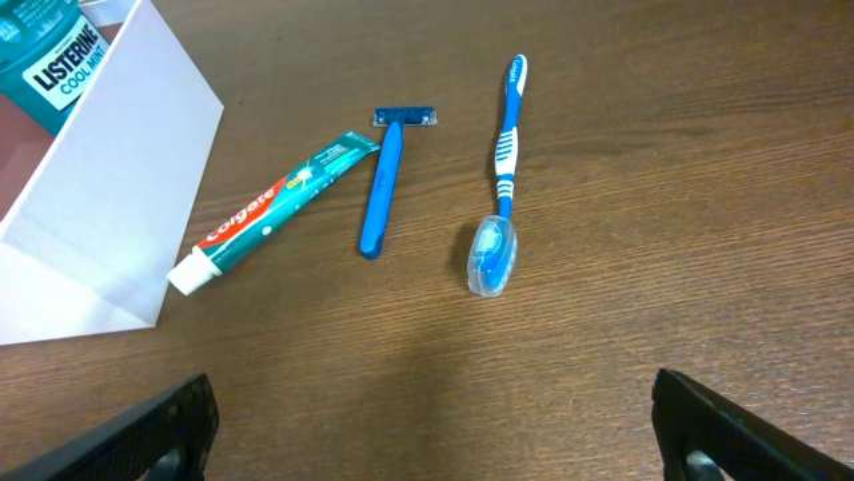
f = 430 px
Q1. If you cut the photo in half but wanted to keep the toothpaste, which half would you throw away, left or right?
A1. Right

Q2. To centre the toothpaste in the photo, should the camera be panned right or left?
A2. Left

Q3. To get the box located at <96, 194> out of the picture by the longest sideways route, do I slide it left or right?
A3. Right

